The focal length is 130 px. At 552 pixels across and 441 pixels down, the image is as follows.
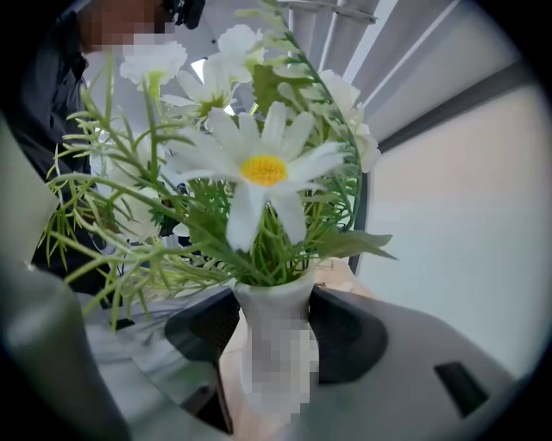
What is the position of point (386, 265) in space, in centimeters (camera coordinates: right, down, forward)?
(87.1, 32.8, 80.7)

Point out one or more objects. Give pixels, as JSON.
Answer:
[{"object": "vase", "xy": [274, 306]}]

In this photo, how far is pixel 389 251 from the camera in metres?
0.802

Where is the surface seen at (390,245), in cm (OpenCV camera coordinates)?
(88.4, 16.4, 80.3)

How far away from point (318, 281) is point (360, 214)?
881 millimetres

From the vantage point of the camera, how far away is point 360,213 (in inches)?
45.75

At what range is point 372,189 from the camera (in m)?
1.062

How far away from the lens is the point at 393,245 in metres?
0.766

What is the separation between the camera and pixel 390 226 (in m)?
0.821

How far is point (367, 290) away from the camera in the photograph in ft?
1.902

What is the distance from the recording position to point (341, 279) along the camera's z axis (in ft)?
2.295

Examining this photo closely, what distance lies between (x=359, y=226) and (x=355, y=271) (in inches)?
18.80

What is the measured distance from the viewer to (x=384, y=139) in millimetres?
743
